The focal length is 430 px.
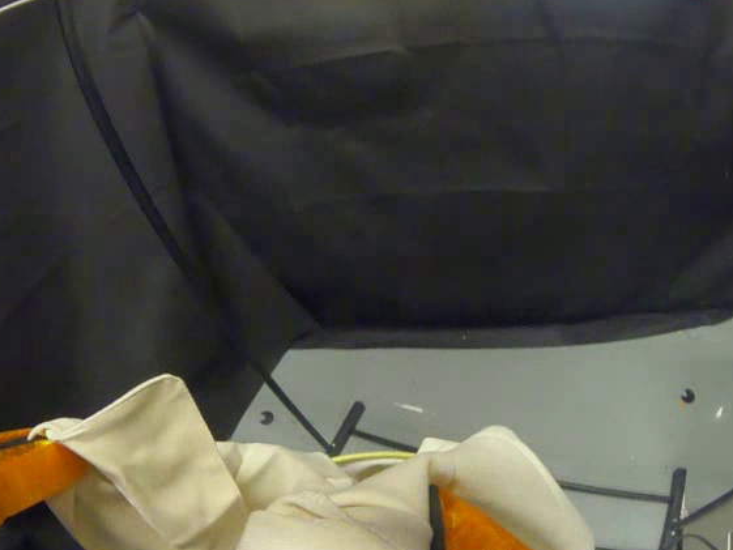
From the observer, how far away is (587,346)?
1.08 m

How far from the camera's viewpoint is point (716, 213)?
0.73 m

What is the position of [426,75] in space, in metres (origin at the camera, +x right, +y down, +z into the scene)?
(0.100, -0.436, 0.709)

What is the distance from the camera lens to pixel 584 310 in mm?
1065

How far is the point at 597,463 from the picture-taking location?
2.590ft

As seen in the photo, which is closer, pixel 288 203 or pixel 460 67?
pixel 460 67

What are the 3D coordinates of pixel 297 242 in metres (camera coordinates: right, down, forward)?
(-0.179, -0.097, 1.064)

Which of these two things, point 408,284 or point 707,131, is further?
point 408,284

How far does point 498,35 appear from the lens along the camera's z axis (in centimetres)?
62.1

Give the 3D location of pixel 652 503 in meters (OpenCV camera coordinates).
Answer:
(0.639, 0.580, 0.644)

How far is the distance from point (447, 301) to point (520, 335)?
262 millimetres

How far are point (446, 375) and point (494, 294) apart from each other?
302 millimetres

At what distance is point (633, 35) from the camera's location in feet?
1.75

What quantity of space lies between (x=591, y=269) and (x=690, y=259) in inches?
11.39

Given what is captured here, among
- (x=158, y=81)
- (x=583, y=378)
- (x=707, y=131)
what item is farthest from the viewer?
(x=583, y=378)

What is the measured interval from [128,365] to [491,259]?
0.92 metres

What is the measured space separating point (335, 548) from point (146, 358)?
0.95 m

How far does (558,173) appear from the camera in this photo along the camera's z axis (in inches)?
31.21

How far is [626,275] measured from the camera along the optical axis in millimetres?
943

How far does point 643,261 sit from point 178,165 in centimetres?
119.6

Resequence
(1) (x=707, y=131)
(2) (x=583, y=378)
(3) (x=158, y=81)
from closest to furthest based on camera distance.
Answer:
(1) (x=707, y=131) < (3) (x=158, y=81) < (2) (x=583, y=378)

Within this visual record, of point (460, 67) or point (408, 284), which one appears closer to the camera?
point (460, 67)

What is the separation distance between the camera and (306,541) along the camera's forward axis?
0.296ft
